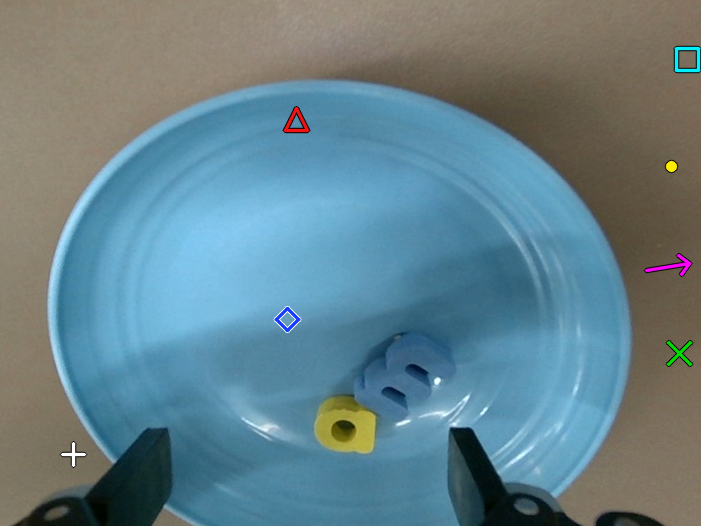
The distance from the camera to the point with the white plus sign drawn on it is 22.2 centimetres.
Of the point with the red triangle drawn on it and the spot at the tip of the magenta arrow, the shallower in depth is the point with the red triangle drawn on it.
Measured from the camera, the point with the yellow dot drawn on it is 15.4 centimetres away.
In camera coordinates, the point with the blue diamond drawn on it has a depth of 17.9 centimetres.
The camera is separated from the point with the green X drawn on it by 18.2 centimetres.
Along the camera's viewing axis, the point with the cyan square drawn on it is 14.1 centimetres out.
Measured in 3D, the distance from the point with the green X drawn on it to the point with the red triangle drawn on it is 16.8 centimetres.
